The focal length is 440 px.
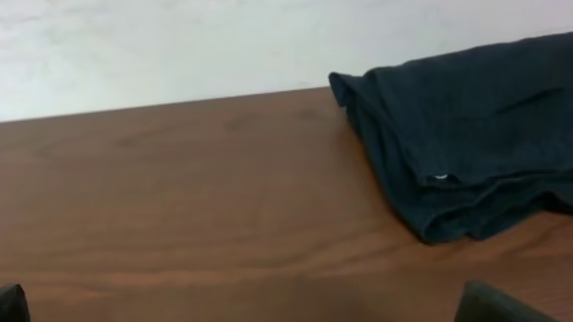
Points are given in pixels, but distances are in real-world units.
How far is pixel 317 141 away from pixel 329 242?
0.543 feet

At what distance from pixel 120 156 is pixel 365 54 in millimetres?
349

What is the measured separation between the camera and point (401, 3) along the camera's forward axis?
22.63 inches

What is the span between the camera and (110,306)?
0.994 feet

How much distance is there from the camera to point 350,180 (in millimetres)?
428

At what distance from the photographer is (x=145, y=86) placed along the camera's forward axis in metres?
0.589

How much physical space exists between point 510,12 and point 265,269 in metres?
0.492

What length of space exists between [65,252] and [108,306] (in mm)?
82

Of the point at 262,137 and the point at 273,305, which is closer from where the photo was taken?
the point at 273,305

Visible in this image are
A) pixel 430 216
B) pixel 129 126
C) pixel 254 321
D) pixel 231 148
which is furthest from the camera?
pixel 129 126

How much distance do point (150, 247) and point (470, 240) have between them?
25.4 cm

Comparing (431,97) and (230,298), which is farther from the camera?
(431,97)

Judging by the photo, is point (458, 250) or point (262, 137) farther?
point (262, 137)

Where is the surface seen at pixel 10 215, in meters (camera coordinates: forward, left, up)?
(0.399, 0.272, -0.054)

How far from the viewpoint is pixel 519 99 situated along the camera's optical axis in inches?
16.49

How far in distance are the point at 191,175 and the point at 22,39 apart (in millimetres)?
314

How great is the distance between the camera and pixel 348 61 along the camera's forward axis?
606 mm

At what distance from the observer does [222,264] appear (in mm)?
337

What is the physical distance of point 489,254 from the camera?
0.337 m

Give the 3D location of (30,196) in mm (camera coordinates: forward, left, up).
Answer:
(425, 266, -37)

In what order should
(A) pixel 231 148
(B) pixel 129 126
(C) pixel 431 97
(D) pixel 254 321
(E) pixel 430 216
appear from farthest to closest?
1. (B) pixel 129 126
2. (A) pixel 231 148
3. (C) pixel 431 97
4. (E) pixel 430 216
5. (D) pixel 254 321

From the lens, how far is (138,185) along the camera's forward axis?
0.434 meters

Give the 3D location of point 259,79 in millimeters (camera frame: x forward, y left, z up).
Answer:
(605, 39, 113)
